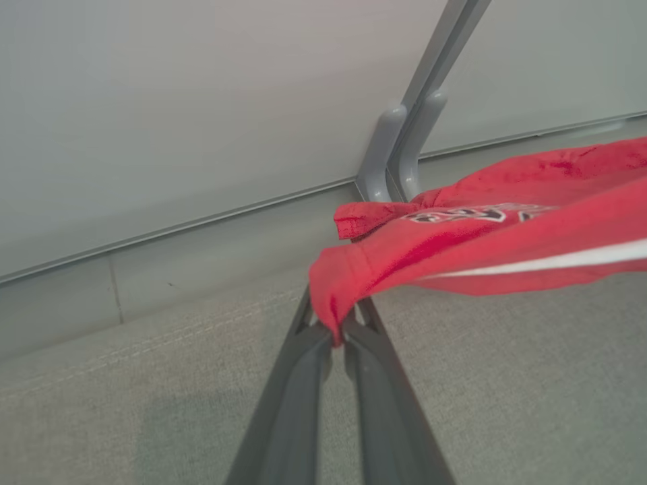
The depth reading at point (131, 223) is 46.9 centimetres.
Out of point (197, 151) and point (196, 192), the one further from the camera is point (196, 192).
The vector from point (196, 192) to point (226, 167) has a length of 6.4 centimetres.
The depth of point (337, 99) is 36.1 centimetres.
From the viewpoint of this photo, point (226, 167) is 41.6 centimetres away.
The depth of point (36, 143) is 28.5 centimetres.
